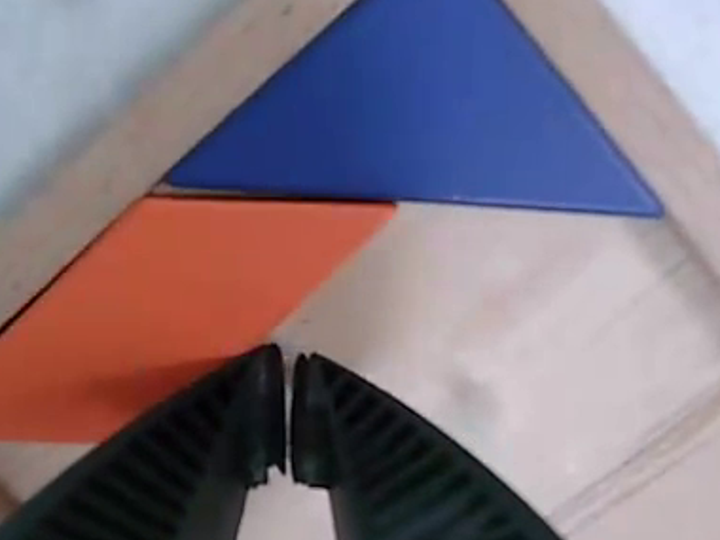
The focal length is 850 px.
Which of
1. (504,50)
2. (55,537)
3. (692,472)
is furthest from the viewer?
(692,472)

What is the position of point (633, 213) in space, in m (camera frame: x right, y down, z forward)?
(0.038, -0.008, 0.122)

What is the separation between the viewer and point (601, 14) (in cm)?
11.3

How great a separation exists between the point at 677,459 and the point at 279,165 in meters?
0.076

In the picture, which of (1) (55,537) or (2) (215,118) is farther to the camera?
(2) (215,118)

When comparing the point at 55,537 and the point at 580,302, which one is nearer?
the point at 55,537

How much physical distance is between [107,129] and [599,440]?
8.6 cm

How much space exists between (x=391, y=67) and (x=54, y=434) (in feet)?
0.237

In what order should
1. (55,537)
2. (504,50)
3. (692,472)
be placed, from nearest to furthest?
(55,537) < (504,50) < (692,472)

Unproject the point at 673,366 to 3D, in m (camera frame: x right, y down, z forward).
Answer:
(0.047, 0.015, 0.131)

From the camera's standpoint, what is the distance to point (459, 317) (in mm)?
128

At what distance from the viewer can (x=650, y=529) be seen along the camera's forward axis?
5.38 inches

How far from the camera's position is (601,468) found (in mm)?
134

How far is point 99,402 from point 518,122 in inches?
2.84

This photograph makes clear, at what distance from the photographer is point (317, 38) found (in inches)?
4.50

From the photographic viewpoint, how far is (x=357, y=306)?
5.00 inches

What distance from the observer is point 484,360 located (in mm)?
130

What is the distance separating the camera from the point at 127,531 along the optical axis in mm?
91

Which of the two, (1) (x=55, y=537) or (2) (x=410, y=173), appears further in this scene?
(2) (x=410, y=173)

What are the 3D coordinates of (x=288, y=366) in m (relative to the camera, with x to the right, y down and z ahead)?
(-0.011, 0.014, 0.128)

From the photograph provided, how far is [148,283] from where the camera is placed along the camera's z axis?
0.121 meters

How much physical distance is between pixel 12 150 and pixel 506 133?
0.227 feet

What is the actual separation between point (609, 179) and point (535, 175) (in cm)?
1.0
